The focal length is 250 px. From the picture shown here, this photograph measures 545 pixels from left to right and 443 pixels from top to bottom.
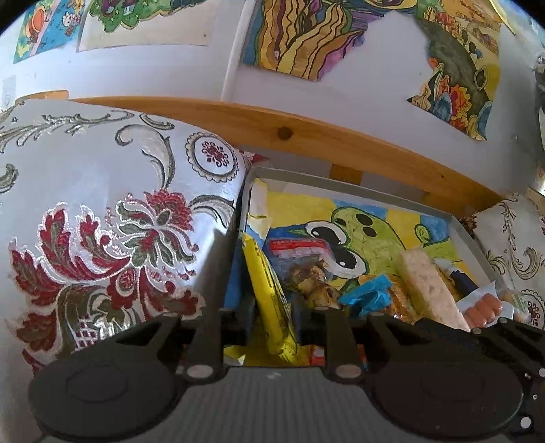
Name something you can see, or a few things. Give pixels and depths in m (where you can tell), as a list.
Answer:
- blue-wrapped packet [368, 296]: 0.189 m
- wooden rail [341, 136]: 0.327 m
- yellow packet [269, 293]
- grey tray [341, 188]: 0.336 m
- pale rice bar [426, 283]: 0.219 m
- patterned cushion [102, 204]: 0.151 m

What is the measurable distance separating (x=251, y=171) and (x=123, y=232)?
0.173m

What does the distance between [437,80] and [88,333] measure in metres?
0.594

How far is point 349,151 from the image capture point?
33.8 centimetres

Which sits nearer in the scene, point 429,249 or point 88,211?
point 88,211

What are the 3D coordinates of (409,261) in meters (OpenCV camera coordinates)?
(0.146, 0.027, 0.244)

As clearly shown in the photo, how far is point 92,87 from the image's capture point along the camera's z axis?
0.295m

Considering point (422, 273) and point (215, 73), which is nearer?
point (422, 273)

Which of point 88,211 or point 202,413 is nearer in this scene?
point 202,413

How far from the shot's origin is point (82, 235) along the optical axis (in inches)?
5.30

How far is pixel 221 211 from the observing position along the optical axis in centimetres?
21.6

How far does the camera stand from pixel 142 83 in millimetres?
312

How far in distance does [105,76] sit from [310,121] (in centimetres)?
35.6

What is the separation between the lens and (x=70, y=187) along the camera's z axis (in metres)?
0.137

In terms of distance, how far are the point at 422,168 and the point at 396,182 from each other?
0.183 feet

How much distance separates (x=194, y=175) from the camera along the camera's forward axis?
20.9 centimetres

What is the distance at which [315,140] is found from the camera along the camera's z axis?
327mm

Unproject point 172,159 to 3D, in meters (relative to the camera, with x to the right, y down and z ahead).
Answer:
(-0.088, -0.066, 0.200)
